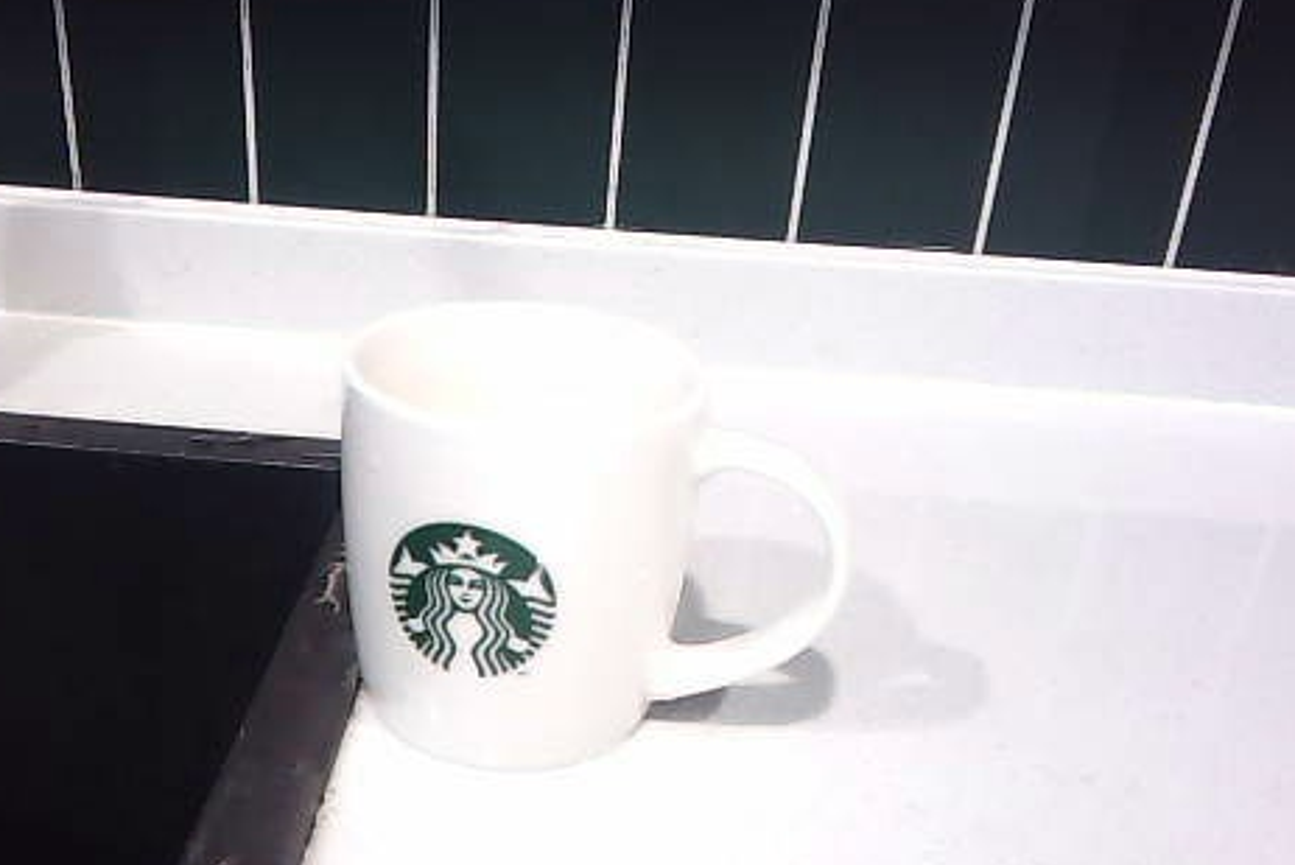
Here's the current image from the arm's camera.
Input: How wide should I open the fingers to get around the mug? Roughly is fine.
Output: 12 cm
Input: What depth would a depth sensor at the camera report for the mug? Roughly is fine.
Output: 27 cm
